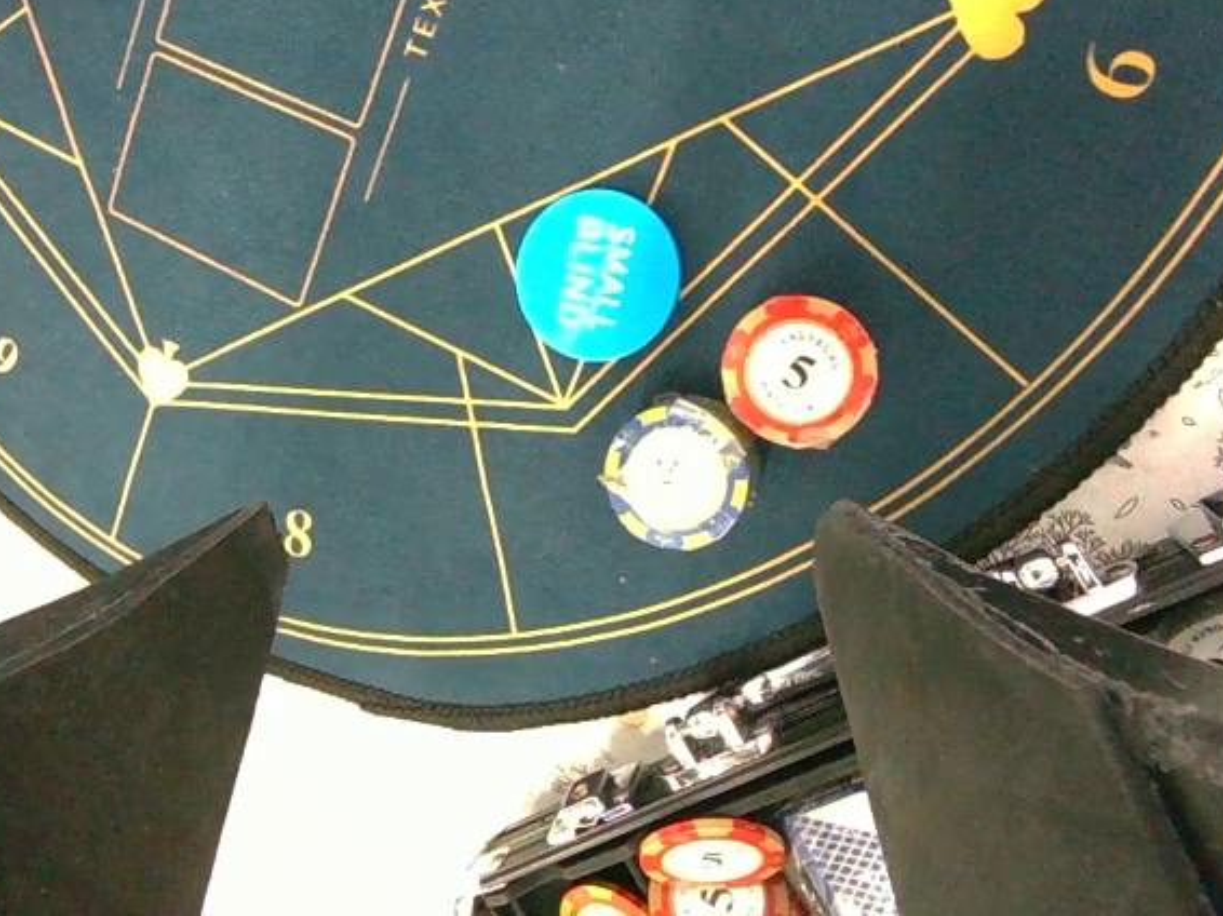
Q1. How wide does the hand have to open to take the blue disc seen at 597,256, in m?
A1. 0.049

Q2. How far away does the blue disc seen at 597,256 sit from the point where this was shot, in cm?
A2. 27.4

